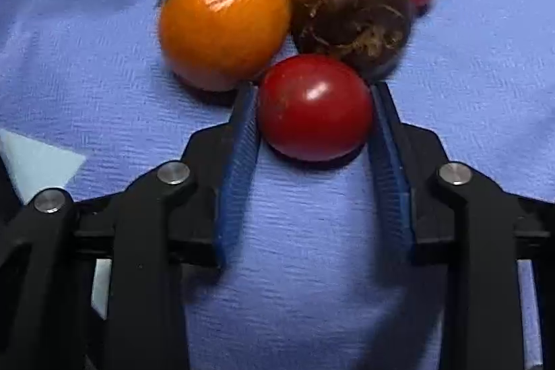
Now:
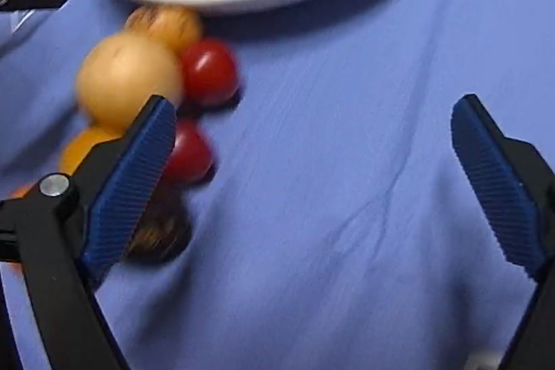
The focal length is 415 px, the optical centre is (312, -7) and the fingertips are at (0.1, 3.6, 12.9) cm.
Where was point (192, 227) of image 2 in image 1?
[410, 50]
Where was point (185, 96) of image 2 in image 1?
out of view
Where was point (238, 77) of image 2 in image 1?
out of view
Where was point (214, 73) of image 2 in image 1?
out of view
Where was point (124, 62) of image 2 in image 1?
out of view
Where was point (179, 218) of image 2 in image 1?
[403, 37]
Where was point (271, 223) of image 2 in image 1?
[491, 62]
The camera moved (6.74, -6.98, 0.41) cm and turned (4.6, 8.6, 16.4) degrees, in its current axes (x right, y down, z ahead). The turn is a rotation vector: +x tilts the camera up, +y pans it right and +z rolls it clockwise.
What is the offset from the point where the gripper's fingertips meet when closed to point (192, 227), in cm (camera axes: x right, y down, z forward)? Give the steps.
Match in image 1: (410, 50)
Lens distortion: too large to triangulate
Depth ≈ 14.6 cm
Right of the camera ≈ -4.9 cm
Down from the camera ≈ 9.6 cm
Offset = (right, down, depth) − fingertips = (-4.9, 9.6, 14.6) − (0.1, 3.6, 12.9) = (-5.0, 6.0, 1.7) cm
Is that point where the fingertips would close? no
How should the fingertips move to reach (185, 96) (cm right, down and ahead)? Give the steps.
Match in image 1: out of view, so can't triangulate
Depth ≈ 18.1 cm
Right of the camera ≈ -5.8 cm
Down from the camera ≈ 4.7 cm
Offset = (right, down, depth) − fingertips = (-5.8, 4.7, 18.1) − (0.1, 3.6, 12.9) = (-5.9, 1.1, 5.2) cm
Is that point where the fingertips would close? no
